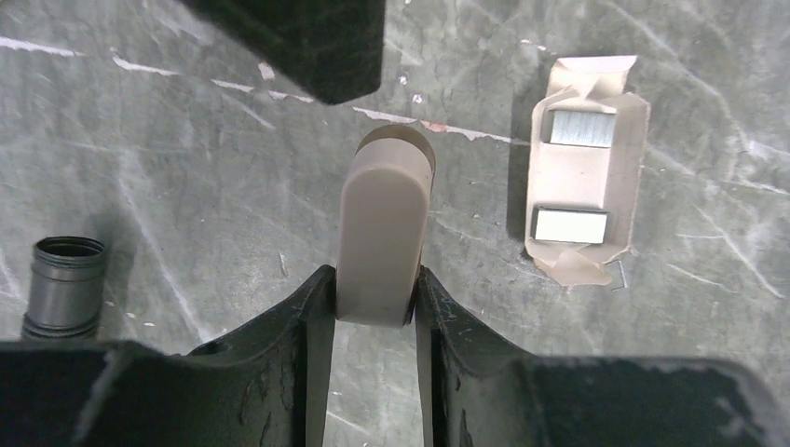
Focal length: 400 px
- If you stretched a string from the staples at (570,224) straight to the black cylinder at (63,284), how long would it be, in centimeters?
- Around 19.9 cm
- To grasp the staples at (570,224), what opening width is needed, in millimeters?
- Around 13 mm
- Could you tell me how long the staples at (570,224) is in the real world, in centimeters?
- Around 2.7 cm
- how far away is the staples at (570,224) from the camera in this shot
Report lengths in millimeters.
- Around 157 mm
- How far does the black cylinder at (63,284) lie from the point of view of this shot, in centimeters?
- Around 15.5 cm
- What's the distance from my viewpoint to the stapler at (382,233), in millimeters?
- Around 104 mm
